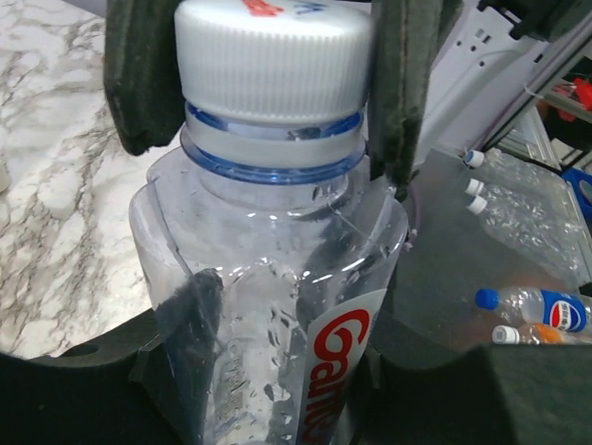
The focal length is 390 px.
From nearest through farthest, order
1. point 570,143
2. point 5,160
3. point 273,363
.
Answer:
point 273,363, point 5,160, point 570,143

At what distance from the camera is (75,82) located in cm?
60.9

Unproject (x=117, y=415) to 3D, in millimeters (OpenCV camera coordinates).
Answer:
(-28, 30, 59)

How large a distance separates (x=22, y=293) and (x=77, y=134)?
24.8cm

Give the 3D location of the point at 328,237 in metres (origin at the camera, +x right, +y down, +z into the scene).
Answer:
(0.005, 0.002, 0.064)

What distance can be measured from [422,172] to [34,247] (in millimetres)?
650

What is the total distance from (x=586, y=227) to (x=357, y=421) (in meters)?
0.89

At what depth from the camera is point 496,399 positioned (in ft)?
0.11

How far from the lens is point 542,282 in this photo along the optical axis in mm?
691

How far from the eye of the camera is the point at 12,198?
0.47 metres

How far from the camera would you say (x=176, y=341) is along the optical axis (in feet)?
0.24

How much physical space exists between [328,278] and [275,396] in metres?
0.03

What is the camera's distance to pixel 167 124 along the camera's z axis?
0.07 meters

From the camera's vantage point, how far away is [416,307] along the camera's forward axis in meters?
0.58

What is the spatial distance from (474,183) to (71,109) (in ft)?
2.33

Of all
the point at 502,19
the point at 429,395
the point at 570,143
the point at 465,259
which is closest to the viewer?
the point at 429,395

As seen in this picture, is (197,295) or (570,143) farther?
(570,143)

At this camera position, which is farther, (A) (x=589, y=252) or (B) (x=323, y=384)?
(A) (x=589, y=252)

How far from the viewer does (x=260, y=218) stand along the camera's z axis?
0.06 meters

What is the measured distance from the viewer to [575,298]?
62.0cm

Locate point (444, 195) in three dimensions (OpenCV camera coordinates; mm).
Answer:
(282, -51, 746)

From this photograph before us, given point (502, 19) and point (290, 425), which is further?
point (502, 19)

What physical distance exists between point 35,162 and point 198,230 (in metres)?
0.56
